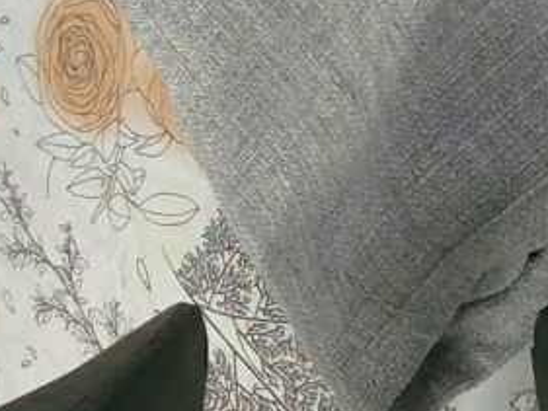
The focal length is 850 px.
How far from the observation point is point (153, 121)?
0.711ft

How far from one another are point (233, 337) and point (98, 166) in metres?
0.06

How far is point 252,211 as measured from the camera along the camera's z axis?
170 millimetres

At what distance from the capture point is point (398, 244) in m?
0.14

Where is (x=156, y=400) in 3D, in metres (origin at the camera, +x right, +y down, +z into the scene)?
(-0.016, 0.027, 0.118)

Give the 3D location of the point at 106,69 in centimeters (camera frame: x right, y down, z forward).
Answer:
(-4.3, -3.5, 22.6)

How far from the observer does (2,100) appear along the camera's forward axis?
0.26 meters

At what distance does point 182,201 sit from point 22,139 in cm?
6.5

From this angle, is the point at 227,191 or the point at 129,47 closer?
the point at 227,191

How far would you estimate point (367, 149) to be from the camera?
15.0 cm

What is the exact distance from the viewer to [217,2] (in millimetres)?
167

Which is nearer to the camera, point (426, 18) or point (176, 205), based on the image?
point (426, 18)

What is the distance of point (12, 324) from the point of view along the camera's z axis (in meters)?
0.27

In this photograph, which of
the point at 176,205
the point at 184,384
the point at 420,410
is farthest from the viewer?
the point at 176,205

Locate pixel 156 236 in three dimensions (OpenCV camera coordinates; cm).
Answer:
(-2.9, 0.8, 22.1)

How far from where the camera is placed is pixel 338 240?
0.507 ft

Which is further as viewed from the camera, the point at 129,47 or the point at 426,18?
the point at 129,47

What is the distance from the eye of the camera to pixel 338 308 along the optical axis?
15.5 centimetres

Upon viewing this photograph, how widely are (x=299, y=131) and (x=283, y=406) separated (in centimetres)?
7.2

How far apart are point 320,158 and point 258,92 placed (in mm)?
19

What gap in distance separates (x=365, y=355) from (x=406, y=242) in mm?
25

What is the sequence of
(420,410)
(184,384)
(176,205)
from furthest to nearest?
(176,205), (420,410), (184,384)

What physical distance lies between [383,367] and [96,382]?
61mm
